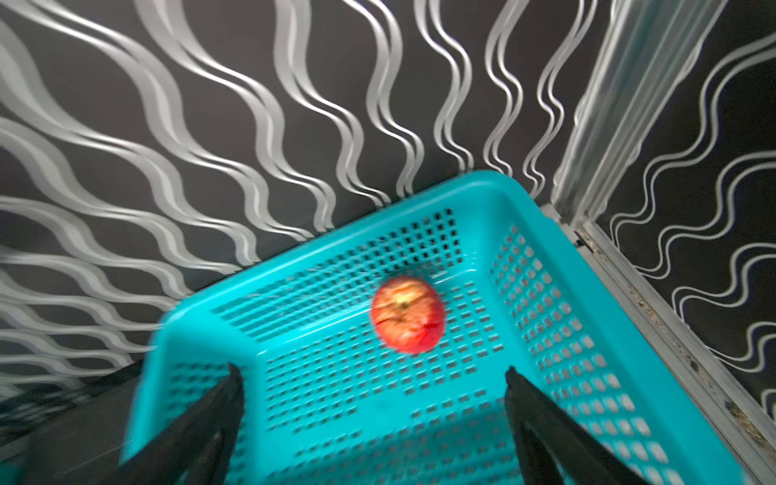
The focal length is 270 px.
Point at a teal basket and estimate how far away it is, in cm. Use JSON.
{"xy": [359, 413], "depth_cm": 26.4}
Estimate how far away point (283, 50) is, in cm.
14.9
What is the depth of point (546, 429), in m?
0.073
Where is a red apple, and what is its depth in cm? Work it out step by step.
Location: (408, 308)
Opposite edges: (370, 311), (445, 318)
Size in the image = sqrt((445 - 370)**2 + (318 - 311)**2) = 75 px
Physical size ~ 6.7 cm
Depth = focal length * physical size / size in the image = 270 * 6.7 / 75 = 24.1 cm
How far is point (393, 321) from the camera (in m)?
0.239
